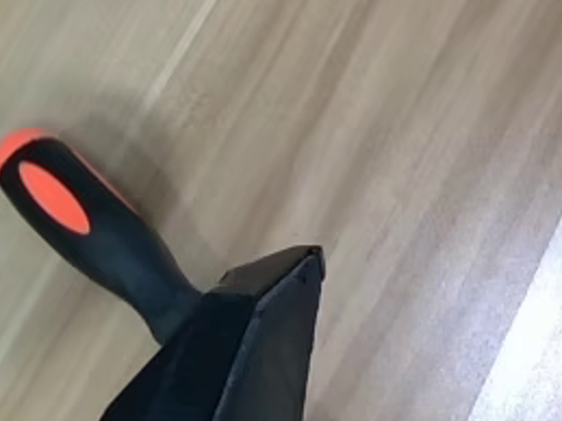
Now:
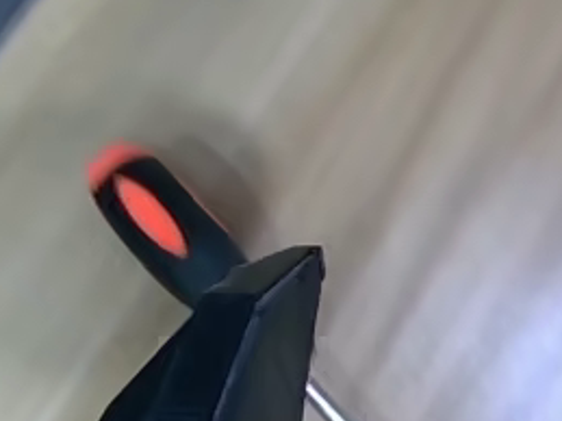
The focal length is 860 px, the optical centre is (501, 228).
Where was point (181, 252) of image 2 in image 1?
[84, 230]
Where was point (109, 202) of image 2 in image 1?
[12, 185]
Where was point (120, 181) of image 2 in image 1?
[22, 163]
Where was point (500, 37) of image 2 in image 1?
[394, 1]
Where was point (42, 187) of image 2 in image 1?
out of view
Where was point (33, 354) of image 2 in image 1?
out of view
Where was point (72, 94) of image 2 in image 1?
out of view
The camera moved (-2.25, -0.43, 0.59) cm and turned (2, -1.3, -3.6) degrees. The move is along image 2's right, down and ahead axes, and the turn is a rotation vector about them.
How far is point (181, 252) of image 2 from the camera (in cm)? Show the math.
Same point in image 1: (84, 230)
Lens distortion: small
Without the rotation = (84, 230) rotated by (-2, 1.3, 3.6) degrees = (108, 235)
Shift in x = 108 - 181 = -73 px
Pixels from centre = 108 - 501 = -393 px
Depth = (focal length * move right - pixels from centre * move ahead) / shift = (860 * (-2.25) - (-393) * 0.59) / (-73) = (-1935 - (-231.87)) / (-73) = -1703.13 / (-73) = 23.3 cm
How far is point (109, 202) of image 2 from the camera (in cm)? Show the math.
Same point in image 1: (12, 185)
Lens distortion: small
Without the rotation = (12, 185) rotated by (-2, 1.3, 3.6) degrees = (41, 186)
Shift in x = 41 - 109 = -68 px
Pixels from centre = 41 - 501 = -460 px
Depth = (focal length * move right - pixels from centre * move ahead) / shift = (860 * (-2.25) - (-460) * 0.59) / (-68) = (-1935 - (-271.4)) / (-68) = -1663.6 / (-68) = 24.5 cm
